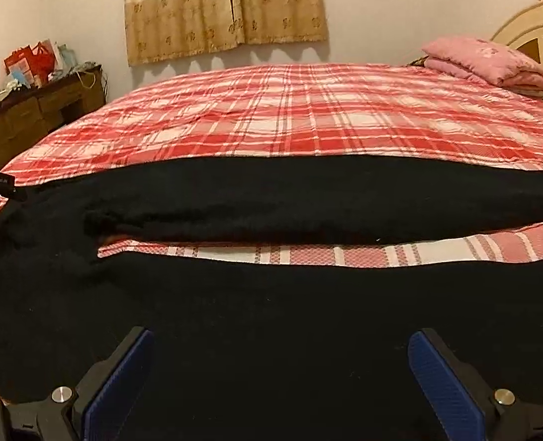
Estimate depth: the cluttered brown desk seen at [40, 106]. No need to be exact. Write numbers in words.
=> one hundred fifty-four centimetres
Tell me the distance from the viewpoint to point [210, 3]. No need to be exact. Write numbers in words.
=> one hundred eighty-four centimetres
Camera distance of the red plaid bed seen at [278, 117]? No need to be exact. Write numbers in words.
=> fifty-one centimetres
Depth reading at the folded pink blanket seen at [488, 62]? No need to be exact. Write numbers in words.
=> eighty-seven centimetres
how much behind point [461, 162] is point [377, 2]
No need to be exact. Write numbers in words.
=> one hundred forty-seven centimetres
